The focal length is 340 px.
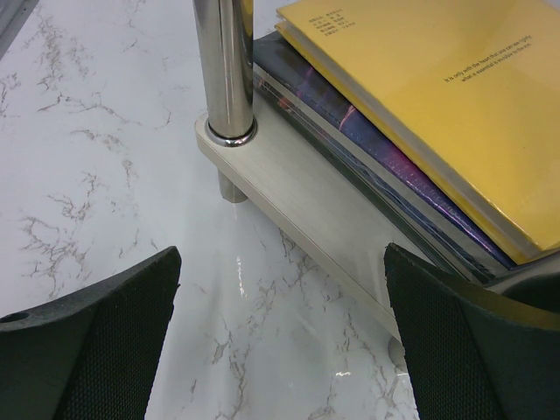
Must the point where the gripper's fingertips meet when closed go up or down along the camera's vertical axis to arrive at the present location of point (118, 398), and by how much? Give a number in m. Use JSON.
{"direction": "down", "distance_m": 0.035}

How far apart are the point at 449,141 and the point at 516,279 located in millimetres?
59

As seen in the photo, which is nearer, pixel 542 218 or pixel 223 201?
pixel 542 218

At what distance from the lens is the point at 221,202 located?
0.253 m

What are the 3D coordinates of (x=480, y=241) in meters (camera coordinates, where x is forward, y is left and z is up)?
(0.136, -0.078, -0.012)

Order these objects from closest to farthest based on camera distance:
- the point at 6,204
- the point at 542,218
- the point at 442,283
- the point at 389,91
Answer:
the point at 442,283, the point at 542,218, the point at 389,91, the point at 6,204

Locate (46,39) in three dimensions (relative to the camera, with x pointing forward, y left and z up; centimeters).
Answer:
(32.7, 23.0, 16.5)

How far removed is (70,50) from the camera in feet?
1.058

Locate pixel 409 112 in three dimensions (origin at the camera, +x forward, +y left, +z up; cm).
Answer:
(14.7, -5.4, 4.3)

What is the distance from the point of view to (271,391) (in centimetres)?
19.3

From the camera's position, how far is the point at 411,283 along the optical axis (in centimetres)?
11.9

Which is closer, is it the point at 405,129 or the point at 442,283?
the point at 442,283

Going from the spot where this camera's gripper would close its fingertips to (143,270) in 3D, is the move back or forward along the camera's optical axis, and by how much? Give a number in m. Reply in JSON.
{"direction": "back", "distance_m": 0.035}

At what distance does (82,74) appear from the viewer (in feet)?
1.010

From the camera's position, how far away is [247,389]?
19.2 centimetres

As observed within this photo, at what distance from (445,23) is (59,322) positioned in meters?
0.213

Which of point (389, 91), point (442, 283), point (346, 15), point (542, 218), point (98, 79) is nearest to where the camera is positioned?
point (442, 283)

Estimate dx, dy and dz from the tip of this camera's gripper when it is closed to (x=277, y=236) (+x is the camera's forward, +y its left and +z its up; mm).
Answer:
(94, 3, 0)

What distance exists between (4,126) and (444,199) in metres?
0.325

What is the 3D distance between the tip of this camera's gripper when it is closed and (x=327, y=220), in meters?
0.040

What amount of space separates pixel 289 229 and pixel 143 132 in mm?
172

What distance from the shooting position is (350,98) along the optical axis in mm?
164

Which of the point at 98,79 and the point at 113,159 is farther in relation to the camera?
the point at 98,79

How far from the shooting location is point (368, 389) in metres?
0.198

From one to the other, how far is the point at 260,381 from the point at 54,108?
10.76 inches

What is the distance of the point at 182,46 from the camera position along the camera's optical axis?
0.339 metres

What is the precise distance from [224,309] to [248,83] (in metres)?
0.134
